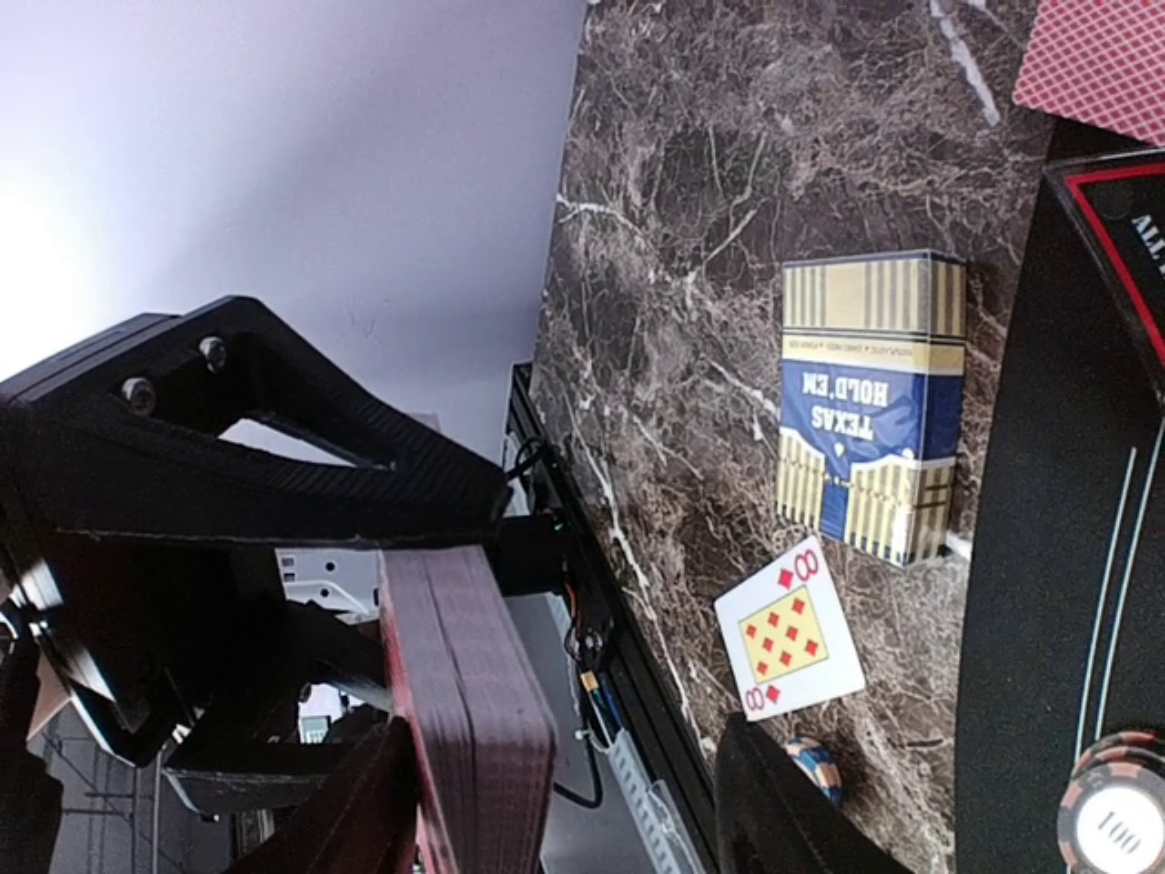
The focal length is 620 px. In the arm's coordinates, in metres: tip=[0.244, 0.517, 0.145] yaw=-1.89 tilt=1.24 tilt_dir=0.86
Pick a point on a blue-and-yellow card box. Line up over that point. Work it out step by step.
Blue-and-yellow card box: pixel (876, 323)
Where the gripper would land: (1010, 609)
Gap right in the image: about -0.041 m
Gap up in the image: about 0.079 m
Image right, in the arm's axes = (cos(yaw), sin(yaw)) = (cos(-1.89), sin(-1.89)) = (-0.314, -0.949)
Image up, in the arm's axes = (-sin(yaw), cos(yaw)) = (0.949, -0.314)
Move = gap right * image right + gap up * image up = -0.041 * (-0.314, -0.949) + 0.079 * (0.949, -0.314) = (0.088, 0.014) m
Goal = tip + move = (0.244, 0.517) + (0.088, 0.014) = (0.332, 0.531) m
Distance to move = sqrt(0.088^2 + 0.014^2) = 0.089 m
Lined up before moving (within 0.02 m)? 0.089 >= 0.02, so no
